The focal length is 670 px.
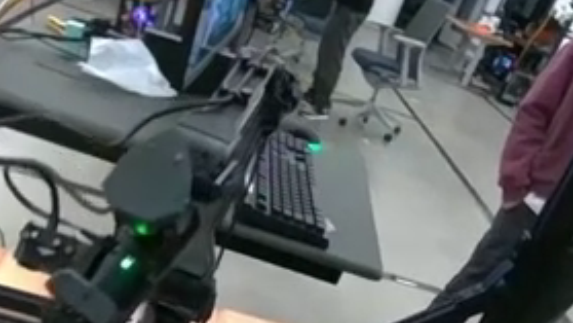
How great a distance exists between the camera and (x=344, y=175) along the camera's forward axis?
151.6 centimetres

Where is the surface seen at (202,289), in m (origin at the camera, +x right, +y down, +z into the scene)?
(-0.095, 0.144, 0.739)

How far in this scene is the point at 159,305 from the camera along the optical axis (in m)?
0.77

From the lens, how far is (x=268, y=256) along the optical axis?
3.647 ft

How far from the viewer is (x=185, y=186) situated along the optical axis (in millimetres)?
556

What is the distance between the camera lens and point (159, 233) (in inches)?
21.21

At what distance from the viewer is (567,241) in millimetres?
699

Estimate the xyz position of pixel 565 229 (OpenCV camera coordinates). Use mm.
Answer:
(289, 71, 693)

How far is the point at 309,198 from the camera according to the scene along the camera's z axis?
124.7 centimetres

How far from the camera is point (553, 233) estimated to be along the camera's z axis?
69.9 cm

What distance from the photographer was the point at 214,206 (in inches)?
25.32
